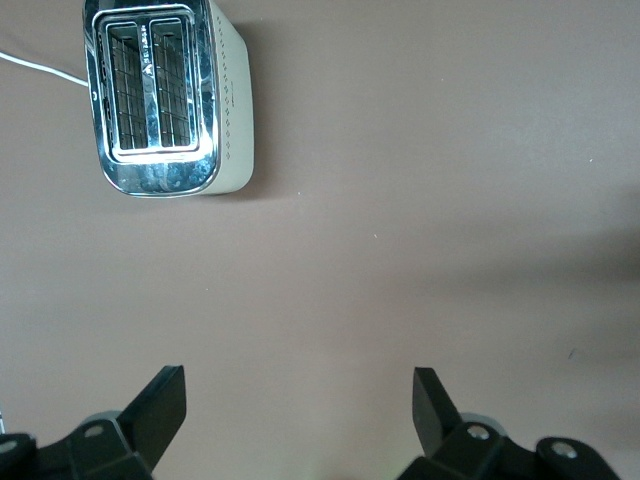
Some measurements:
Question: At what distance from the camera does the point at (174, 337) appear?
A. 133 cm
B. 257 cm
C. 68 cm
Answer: C.

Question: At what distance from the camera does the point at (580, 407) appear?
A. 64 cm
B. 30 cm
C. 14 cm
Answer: A.

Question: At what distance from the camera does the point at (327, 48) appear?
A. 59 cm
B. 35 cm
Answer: A.

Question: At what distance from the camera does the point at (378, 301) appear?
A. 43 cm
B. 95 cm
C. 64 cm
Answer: C.

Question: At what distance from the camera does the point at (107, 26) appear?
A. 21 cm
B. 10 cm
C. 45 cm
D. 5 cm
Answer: C.

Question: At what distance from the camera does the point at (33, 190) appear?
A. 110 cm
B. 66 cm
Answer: B.

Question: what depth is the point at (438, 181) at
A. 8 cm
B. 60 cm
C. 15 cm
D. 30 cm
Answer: B.

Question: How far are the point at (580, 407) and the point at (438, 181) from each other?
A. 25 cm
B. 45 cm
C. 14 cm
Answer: B.

